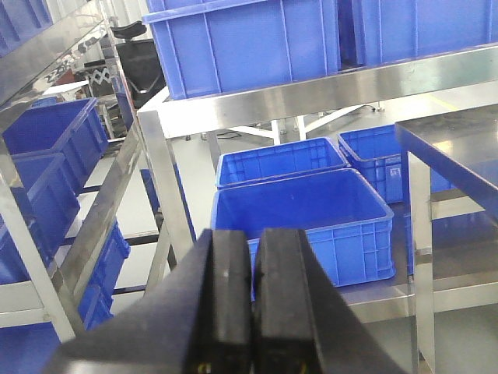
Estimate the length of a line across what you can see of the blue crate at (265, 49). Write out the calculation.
Actual span ≈ 32.4 cm
Opposite edges: (157, 49), (338, 49)
Apparent span = 338 - 157 = 181 px
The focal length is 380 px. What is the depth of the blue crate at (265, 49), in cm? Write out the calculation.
Distance from the camera = focal length * actual span / apparent span = 380 * 32.4 / 181 = 68.0 cm
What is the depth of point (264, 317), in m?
0.075
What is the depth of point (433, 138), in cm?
60.4
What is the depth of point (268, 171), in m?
1.482
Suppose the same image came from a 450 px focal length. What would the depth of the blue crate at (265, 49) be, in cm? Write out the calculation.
Distance from the camera = focal length * actual span / apparent span = 450 * 32.4 / 181 = 80.6 cm
